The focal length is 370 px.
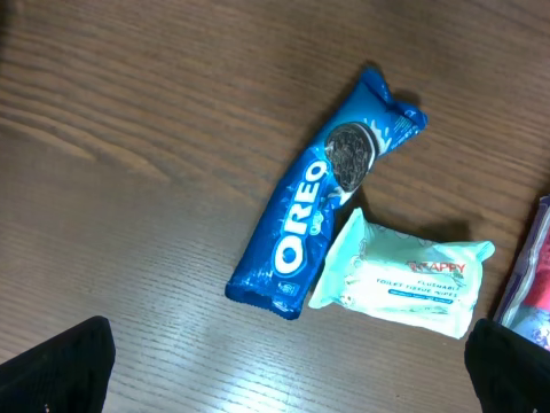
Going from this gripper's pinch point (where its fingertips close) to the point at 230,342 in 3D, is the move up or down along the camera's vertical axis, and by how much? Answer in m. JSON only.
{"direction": "down", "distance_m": 0.076}

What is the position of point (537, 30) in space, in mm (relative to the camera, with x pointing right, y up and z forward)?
(206, 138, 281)

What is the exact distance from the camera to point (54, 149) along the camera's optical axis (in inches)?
11.63

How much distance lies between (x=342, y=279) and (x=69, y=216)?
0.713 ft

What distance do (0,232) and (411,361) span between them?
0.346 m

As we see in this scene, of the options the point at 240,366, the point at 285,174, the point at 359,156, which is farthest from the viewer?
the point at 240,366

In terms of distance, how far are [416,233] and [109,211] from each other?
0.800 ft

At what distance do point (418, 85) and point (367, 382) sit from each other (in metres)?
0.242

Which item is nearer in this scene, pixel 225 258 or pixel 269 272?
pixel 269 272

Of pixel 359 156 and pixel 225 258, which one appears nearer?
pixel 359 156

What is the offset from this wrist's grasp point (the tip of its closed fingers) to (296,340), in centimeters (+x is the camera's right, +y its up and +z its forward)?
(1.5, -7.4, 20.5)

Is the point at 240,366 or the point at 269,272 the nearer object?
the point at 269,272

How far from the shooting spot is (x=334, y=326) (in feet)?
0.981

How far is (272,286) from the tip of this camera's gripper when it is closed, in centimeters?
18.2

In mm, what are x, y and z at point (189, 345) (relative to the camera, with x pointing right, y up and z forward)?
(-69, -112, 302)

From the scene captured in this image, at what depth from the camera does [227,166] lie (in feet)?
0.962

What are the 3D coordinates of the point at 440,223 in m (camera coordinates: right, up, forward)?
(0.132, -0.013, 0.292)

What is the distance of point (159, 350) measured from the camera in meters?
0.303

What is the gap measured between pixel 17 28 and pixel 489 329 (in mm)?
362

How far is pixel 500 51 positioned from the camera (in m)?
0.283

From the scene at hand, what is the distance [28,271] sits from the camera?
0.989ft

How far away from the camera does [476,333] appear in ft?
0.298

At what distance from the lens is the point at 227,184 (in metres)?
0.294

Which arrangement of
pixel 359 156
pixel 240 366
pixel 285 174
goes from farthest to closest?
pixel 240 366 → pixel 285 174 → pixel 359 156

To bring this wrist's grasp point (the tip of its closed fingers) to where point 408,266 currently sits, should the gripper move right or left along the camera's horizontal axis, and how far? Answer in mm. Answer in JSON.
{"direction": "right", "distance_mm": 91}

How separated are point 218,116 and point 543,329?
27.4 cm

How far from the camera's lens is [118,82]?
29.1 cm
